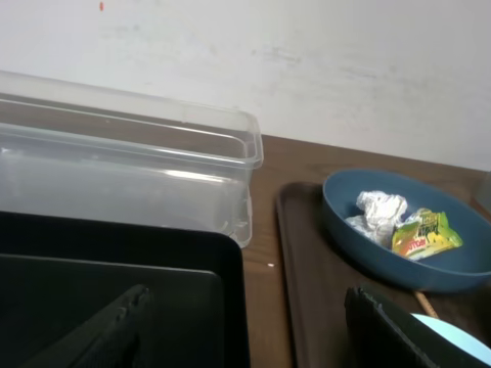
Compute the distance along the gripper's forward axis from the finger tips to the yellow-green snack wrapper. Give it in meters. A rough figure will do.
Approx. 0.25 metres.

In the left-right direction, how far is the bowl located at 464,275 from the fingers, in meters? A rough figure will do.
It's 0.19 metres right.

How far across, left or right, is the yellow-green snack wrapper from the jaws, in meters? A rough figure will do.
Should be 0.21 metres right.

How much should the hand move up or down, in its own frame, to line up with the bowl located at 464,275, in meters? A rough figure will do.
You'd move 0.13 metres down.

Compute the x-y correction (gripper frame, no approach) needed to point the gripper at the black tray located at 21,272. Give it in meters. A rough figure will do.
You'd move 0.19 metres left and 0.11 metres down.

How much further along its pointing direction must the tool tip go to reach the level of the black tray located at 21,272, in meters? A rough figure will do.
About 0.14 metres.

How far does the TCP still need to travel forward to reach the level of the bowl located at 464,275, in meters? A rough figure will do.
Around 0.15 metres forward.

